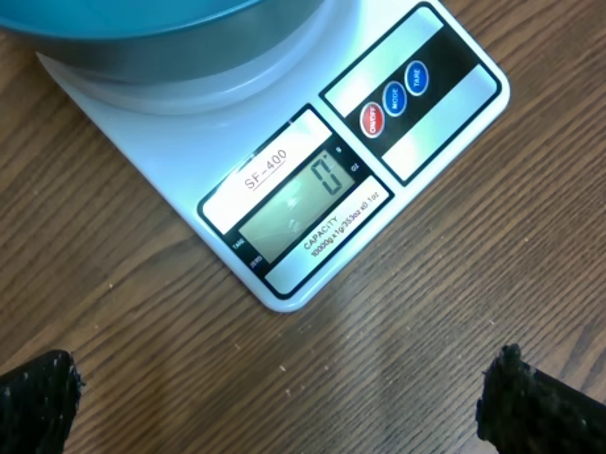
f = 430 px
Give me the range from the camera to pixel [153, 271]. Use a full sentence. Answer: Along the camera's viewing axis, pixel [153, 271] is 0.194m out.
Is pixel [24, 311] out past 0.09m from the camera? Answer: yes
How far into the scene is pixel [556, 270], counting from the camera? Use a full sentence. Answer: Pixel [556, 270] has a depth from the camera of 0.203m.
